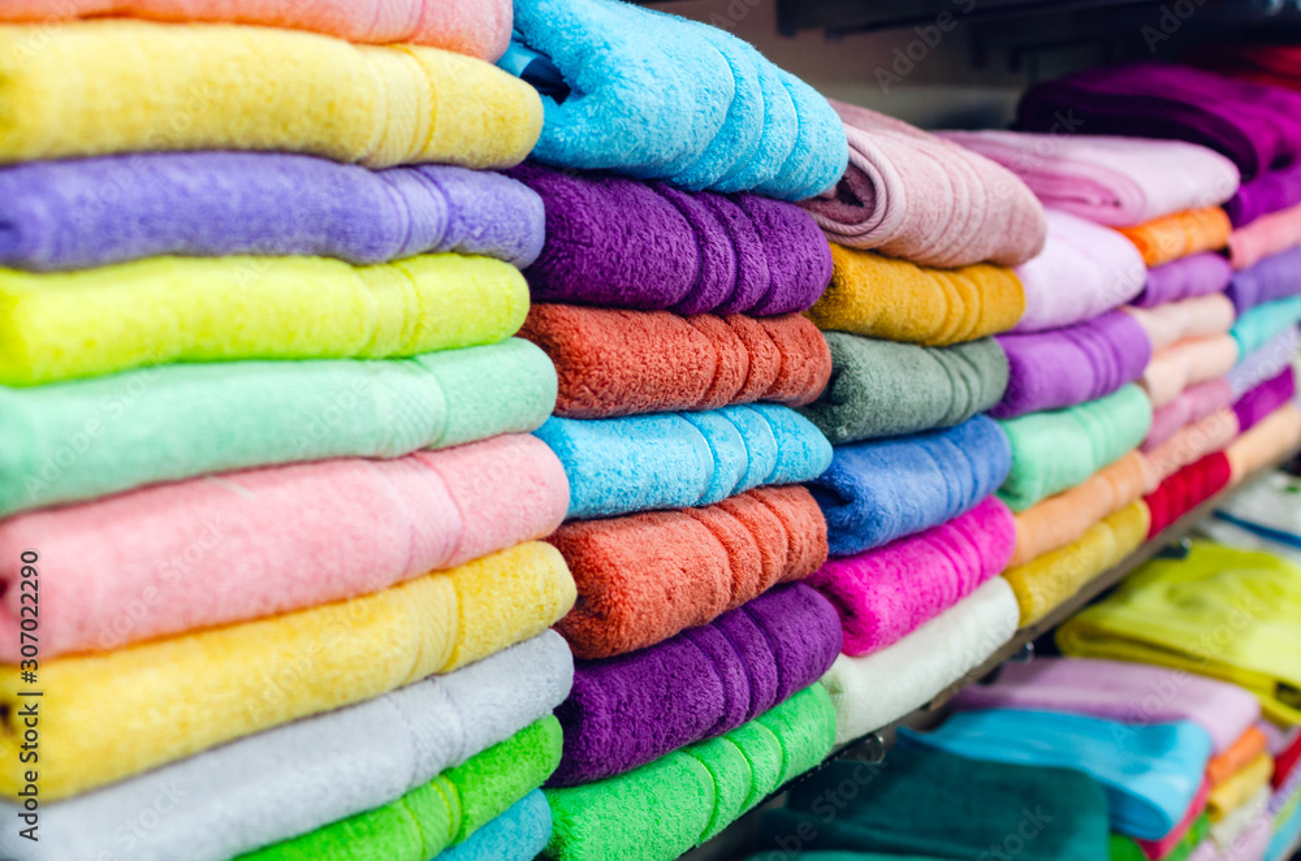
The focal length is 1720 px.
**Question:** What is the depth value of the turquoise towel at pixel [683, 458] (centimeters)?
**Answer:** Around 133.0 cm.

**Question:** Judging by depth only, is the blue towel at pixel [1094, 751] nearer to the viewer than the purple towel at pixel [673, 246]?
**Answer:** no

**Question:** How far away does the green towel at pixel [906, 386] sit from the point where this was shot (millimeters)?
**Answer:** I'd estimate 1571 mm.

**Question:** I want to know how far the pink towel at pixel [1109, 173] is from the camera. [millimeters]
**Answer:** It's 1997 mm away.

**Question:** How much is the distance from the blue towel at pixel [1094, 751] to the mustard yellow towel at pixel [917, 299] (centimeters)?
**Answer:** Around 72.2 cm, point to point.

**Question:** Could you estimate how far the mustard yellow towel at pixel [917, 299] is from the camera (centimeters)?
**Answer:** I'd say 158.6 cm.

